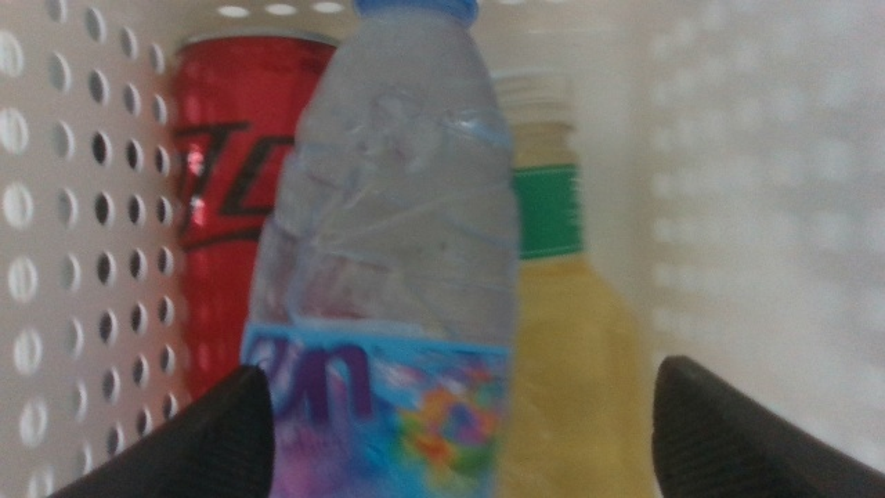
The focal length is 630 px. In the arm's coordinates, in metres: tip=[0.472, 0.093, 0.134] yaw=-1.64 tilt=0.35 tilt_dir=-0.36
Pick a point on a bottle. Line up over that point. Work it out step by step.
Bottle: at (379, 338)
Going straight down, the gripper lands at: (441, 361)
Offset right in the image: about -0.016 m
Offset up in the image: about 0.006 m
Image right, in the arm's axes = (cos(yaw), sin(yaw)) = (cos(-1.64), sin(-1.64)) = (-0.069, -0.998)
Image up, in the arm's axes = (-sin(yaw), cos(yaw)) = (0.998, -0.069)
Move = offset right * image right + offset up * image up = -0.016 * (-0.069, -0.998) + 0.006 * (0.998, -0.069) = (0.007, 0.016) m
New position = tip + move = (0.472, 0.093) + (0.007, 0.016) = (0.479, 0.109) m
Distance to move = sqrt(0.007^2 + 0.016^2) = 0.017 m
Lined up already (within 0.02 m)? 0.017 < 0.02, so yes
